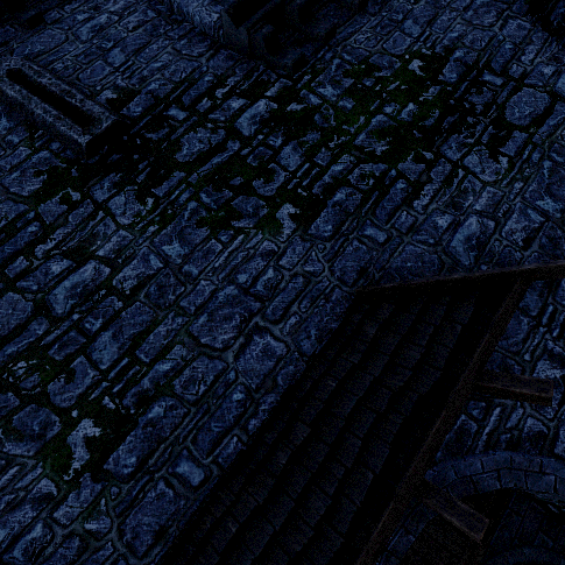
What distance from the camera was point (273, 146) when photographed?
545cm

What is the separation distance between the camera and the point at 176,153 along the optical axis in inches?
212

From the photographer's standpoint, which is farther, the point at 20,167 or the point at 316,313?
the point at 20,167

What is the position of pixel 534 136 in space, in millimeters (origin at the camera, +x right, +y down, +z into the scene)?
(3627, -2102, 5545)

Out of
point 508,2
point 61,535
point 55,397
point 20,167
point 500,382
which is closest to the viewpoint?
point 500,382

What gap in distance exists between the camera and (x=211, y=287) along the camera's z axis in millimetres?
4548

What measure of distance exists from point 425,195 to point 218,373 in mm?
3580

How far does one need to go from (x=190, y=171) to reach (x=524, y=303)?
4610 mm

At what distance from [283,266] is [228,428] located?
6.54ft

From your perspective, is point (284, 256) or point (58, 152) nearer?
point (284, 256)

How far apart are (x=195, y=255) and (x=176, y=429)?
2069 mm

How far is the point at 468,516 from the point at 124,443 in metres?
3.21

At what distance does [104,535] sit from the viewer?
3.50m

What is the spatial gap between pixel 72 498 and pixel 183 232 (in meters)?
3.16

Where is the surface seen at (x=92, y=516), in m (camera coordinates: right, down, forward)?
(-1.87, 2.29, 3.56)

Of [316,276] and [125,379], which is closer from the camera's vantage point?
[125,379]

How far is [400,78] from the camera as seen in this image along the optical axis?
19.7 ft

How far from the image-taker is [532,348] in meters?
4.29

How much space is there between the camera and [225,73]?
6.05 metres

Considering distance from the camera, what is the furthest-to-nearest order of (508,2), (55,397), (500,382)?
(508,2)
(55,397)
(500,382)

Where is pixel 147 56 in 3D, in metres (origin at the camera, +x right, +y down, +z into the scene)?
(-2.27, -3.77, 6.21)

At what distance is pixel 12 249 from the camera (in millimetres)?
4729

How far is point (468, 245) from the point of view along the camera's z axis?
4.82 meters
